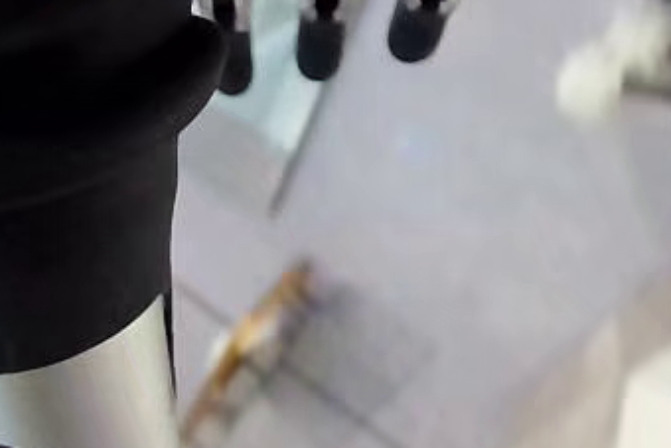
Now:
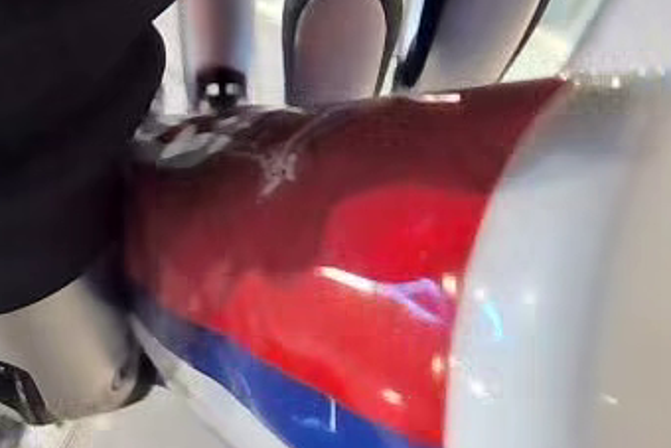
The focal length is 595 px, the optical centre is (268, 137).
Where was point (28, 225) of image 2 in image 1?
on the gripper
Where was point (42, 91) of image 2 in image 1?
on the gripper
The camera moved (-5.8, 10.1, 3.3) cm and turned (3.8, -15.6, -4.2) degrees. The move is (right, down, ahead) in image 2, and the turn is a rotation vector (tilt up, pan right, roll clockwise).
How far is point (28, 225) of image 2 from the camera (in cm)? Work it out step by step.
In image 1: it moves with the camera, so can't triangulate
Depth by eye ≈ 7.8 cm
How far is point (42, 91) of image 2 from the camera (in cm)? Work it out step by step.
In image 1: it moves with the camera, so can't triangulate
Depth by eye ≈ 6.7 cm
